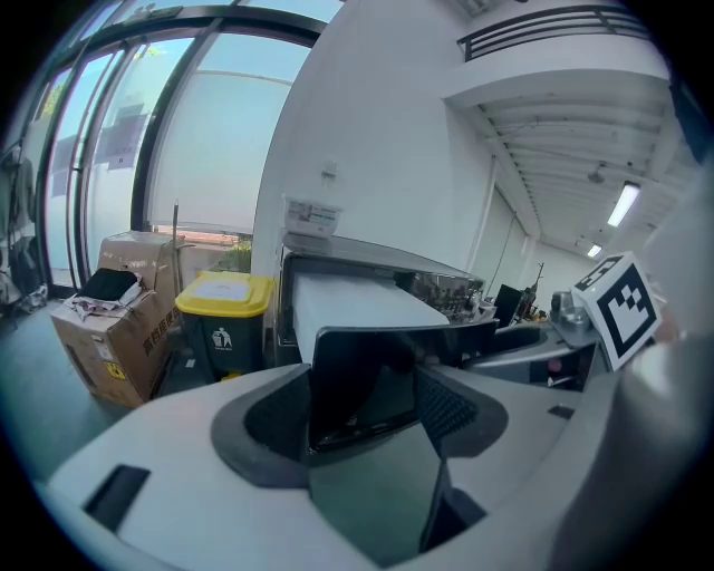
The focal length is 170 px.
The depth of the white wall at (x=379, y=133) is 92.0 centimeters.
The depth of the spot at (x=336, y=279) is 20.1 centimeters.
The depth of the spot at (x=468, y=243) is 183.8 centimeters.
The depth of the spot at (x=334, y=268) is 20.5 centimeters.
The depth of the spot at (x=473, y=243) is 189.9 centimeters.
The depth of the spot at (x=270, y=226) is 85.9 centimeters.
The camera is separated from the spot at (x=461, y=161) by 133.3 centimeters.
